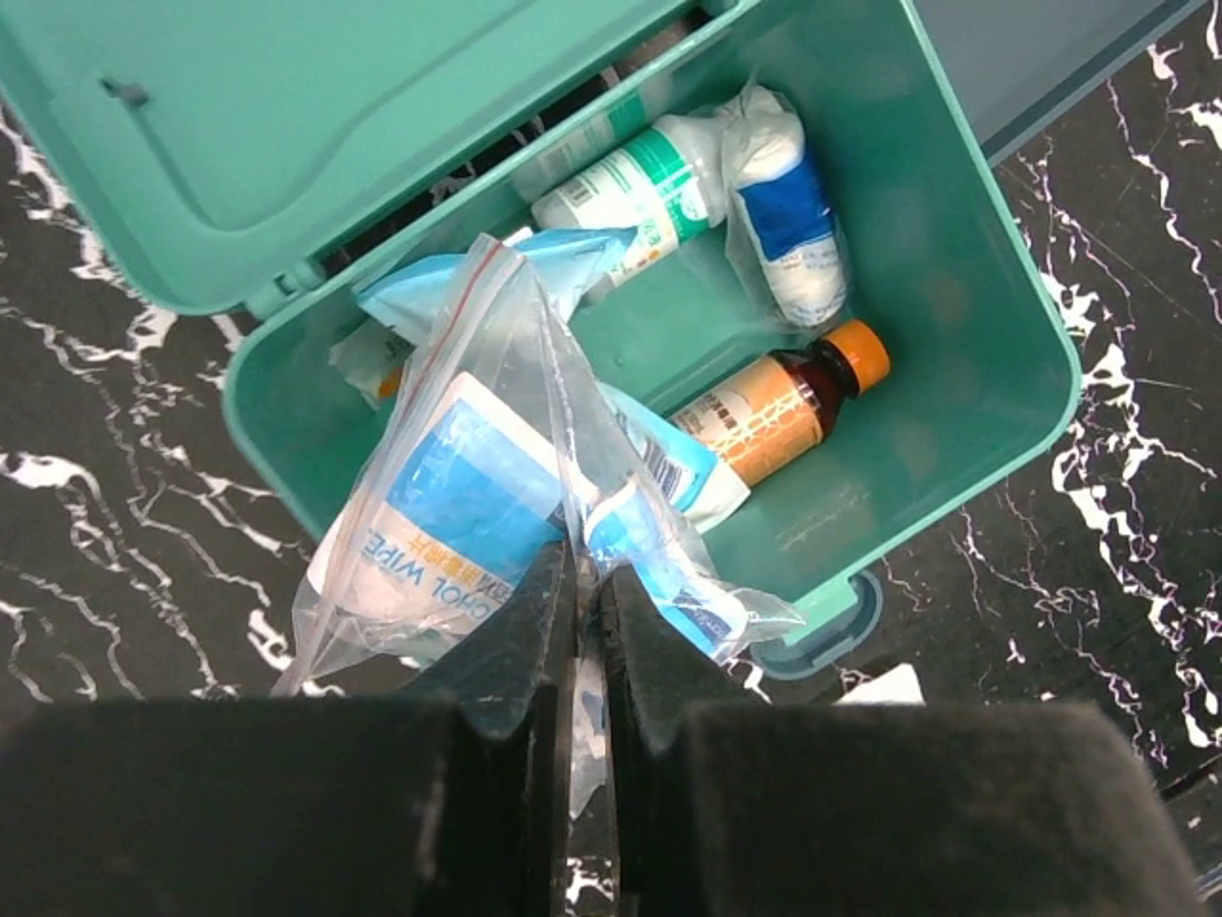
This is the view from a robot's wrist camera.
Not the length, the width: how wide is the brown bottle? Reply in plain English.
Answer:
Side to side, the width of the brown bottle is about 1.7 inches.
How big is the brown bottle along its longest side? Reply in plain English.
Answer:
In the real world, the longest dimension of the brown bottle is about 3.2 inches.
